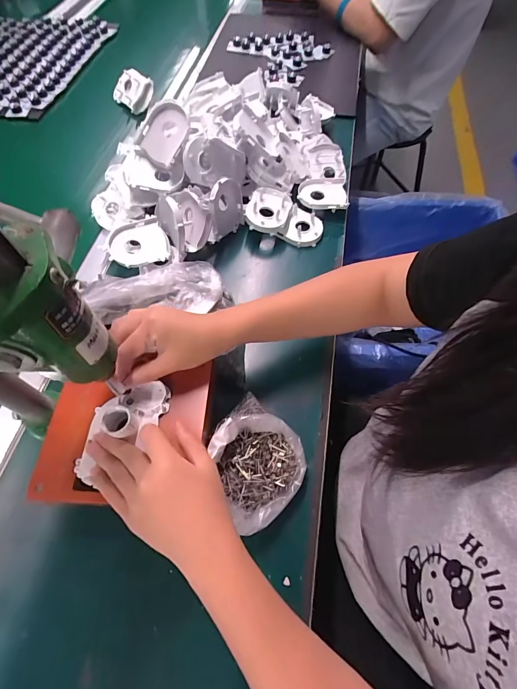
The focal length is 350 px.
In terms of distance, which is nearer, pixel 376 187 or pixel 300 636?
pixel 300 636

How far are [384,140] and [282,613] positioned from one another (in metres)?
1.188

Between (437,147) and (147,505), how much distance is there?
4.371ft

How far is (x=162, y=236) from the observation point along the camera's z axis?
1.690 feet

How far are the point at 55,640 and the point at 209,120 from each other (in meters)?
0.630

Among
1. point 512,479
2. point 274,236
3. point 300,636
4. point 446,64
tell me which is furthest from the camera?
point 446,64

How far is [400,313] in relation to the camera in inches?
15.42

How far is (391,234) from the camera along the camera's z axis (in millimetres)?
825

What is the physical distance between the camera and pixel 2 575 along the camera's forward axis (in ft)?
1.090

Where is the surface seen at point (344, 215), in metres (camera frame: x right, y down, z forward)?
(0.138, -0.206, 0.555)

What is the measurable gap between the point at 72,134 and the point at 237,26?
1.544 feet

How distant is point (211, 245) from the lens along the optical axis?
0.533m

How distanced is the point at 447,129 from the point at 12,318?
1321 mm

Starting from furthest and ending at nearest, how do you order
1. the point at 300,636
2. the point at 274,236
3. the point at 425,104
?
1. the point at 425,104
2. the point at 274,236
3. the point at 300,636

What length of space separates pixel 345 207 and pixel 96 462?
1.604 feet

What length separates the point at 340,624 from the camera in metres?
0.414

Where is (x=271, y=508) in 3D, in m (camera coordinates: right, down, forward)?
(0.013, 0.162, 0.341)

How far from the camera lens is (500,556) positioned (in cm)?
22.3

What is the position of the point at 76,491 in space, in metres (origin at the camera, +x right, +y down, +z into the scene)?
(-0.163, 0.132, 0.310)

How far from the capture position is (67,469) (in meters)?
0.320

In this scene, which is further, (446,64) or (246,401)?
(446,64)

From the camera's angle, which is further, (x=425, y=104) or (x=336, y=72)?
(x=425, y=104)

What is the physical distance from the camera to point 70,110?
0.760 meters
